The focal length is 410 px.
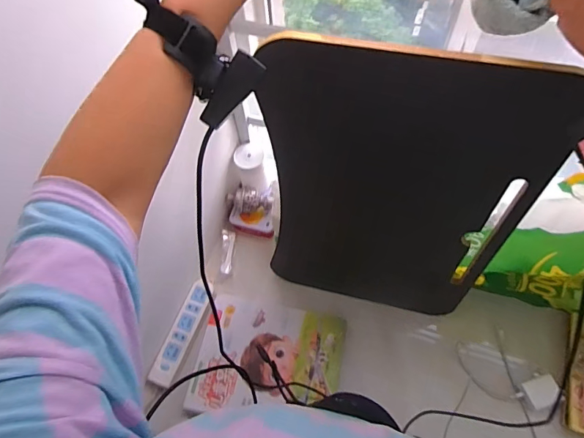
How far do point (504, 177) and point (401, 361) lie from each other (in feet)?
1.46

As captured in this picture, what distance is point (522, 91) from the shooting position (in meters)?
0.53

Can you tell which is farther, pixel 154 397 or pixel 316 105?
pixel 154 397

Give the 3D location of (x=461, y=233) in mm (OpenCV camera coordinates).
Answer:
(271, 23, 659)

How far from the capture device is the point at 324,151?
630 mm

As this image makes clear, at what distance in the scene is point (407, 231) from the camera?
0.68 meters

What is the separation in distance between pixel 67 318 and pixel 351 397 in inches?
20.09

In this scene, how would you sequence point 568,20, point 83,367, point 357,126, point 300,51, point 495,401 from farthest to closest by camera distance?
point 495,401 → point 357,126 → point 300,51 → point 568,20 → point 83,367

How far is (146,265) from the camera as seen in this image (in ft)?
2.76

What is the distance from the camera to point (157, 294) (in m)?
0.87

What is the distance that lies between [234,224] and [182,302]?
0.22 meters

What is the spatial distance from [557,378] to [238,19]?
90.5cm

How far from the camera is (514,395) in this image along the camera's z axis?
0.82 meters

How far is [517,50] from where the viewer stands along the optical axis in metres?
0.67

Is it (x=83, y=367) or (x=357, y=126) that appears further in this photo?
(x=357, y=126)

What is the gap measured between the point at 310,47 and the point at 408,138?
0.651 feet

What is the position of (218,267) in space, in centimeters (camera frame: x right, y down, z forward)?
(-17.2, 11.4, 96.1)

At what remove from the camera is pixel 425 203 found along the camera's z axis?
2.136 feet

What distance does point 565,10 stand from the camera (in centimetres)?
36.7

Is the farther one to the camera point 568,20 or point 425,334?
point 425,334

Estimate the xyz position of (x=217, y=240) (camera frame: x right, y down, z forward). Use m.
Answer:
(-0.179, 0.052, 0.987)

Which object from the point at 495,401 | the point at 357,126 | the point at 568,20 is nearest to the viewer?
the point at 568,20

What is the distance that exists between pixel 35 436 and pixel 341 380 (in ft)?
2.31
